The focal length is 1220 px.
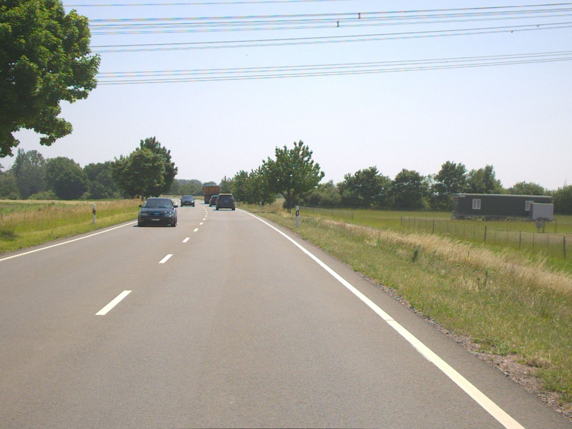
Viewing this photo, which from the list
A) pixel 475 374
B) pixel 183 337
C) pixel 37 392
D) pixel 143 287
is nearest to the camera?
pixel 37 392

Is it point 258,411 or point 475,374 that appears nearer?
point 258,411

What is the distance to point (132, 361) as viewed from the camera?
11071mm

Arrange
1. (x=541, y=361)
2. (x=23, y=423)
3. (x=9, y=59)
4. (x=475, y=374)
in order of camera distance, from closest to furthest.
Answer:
(x=23, y=423)
(x=475, y=374)
(x=541, y=361)
(x=9, y=59)

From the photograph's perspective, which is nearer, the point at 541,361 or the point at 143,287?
the point at 541,361

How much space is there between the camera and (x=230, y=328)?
548 inches

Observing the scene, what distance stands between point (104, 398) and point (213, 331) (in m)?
4.58

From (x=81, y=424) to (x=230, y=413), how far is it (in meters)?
1.10

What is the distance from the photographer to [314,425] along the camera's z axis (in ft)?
26.9

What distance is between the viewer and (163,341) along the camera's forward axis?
12.4m

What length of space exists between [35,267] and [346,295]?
8.37 meters

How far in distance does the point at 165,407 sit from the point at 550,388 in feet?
10.7

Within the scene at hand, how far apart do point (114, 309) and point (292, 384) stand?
6416 mm

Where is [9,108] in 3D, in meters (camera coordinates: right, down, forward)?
(-8.44, -3.22, 37.29)

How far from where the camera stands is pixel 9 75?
38.0m

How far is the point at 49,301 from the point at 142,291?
2.03 meters

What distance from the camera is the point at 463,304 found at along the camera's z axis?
56.3 ft

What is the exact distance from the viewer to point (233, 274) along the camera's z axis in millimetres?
22836

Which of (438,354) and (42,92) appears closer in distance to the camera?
(438,354)

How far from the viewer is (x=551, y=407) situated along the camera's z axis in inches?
355

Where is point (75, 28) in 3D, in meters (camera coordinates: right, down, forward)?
(-6.83, -5.98, 39.61)

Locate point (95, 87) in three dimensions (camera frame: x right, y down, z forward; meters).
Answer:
(-6.46, -4.28, 41.44)

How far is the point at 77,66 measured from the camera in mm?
38934
